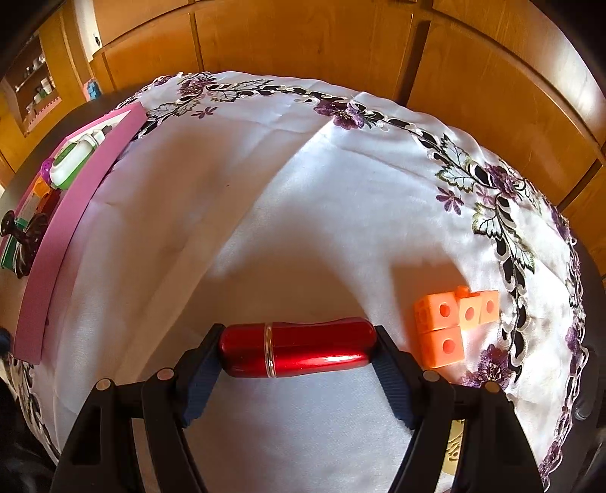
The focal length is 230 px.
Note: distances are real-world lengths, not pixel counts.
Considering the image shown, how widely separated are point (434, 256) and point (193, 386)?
0.515 feet

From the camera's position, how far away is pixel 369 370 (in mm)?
109

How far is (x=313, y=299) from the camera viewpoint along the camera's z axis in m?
0.125

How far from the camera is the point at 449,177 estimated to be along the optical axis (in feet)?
0.574

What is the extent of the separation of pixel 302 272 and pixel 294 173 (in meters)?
0.077

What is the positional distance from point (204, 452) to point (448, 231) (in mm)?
215

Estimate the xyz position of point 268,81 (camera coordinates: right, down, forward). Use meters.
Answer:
(-0.040, -0.251, 0.245)

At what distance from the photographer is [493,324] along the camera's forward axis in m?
0.119

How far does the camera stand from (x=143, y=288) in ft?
0.394

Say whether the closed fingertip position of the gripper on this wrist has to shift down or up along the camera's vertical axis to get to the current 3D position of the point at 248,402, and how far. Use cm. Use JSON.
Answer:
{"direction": "down", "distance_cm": 3.2}

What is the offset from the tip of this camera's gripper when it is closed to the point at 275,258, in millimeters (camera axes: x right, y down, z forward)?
(-14, -40, 5)

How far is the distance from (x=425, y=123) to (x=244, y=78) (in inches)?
10.08

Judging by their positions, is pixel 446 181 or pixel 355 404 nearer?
pixel 355 404

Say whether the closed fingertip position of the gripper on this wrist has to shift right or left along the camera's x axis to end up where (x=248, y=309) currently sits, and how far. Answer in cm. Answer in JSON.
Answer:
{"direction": "left", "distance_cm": 2.8}

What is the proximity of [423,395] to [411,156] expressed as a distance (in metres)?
0.198

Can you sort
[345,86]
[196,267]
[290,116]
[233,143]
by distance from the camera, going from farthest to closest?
[345,86] > [290,116] > [233,143] > [196,267]

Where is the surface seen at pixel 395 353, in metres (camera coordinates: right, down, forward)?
(0.042, 0.037, 0.088)

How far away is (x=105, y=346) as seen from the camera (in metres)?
0.101

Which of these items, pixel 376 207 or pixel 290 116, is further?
pixel 290 116

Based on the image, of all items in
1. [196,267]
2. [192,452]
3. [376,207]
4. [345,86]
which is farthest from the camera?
[345,86]

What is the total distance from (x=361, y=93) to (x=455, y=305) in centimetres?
27.6

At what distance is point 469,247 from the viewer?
0.476 ft

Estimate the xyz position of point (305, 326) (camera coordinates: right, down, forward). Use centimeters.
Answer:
(0.3, 2.8, 10.3)

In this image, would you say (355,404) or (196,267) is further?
(196,267)

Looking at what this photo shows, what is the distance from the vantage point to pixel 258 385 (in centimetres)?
10.4

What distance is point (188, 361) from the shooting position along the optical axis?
0.263 feet

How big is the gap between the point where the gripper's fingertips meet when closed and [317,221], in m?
0.067
